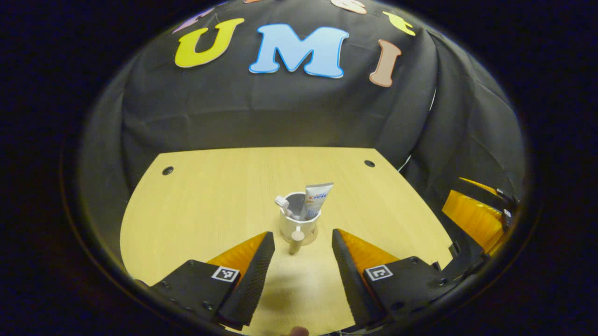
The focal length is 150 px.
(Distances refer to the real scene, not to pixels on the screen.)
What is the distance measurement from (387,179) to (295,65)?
0.676m

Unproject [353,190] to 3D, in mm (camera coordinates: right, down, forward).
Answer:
(193, 74, 514)

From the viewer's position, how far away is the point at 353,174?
1.946 feet

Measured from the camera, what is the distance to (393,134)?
64.6 cm

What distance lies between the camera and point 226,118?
543 mm

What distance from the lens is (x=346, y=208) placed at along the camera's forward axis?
44.1 cm

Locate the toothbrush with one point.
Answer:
(283,204)

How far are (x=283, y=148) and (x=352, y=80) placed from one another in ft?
1.603

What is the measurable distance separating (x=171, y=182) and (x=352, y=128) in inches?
33.48

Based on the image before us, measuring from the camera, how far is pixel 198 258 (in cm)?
22.9

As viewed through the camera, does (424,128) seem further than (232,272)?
Yes

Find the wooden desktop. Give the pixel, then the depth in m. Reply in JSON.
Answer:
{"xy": [200, 210], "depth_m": 0.351}

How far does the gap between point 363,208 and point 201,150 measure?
0.733m

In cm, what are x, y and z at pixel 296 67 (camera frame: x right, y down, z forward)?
(-1.5, -46.1, 44.8)

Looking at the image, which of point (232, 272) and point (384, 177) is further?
point (384, 177)

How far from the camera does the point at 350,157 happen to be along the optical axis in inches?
27.50

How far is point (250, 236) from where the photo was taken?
1.060 feet

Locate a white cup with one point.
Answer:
(299, 222)

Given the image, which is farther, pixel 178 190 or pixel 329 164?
pixel 329 164

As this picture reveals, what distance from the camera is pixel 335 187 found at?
51.5cm

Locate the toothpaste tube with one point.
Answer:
(318, 199)

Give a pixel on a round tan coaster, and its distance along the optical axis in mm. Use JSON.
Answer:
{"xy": [312, 237], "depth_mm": 348}
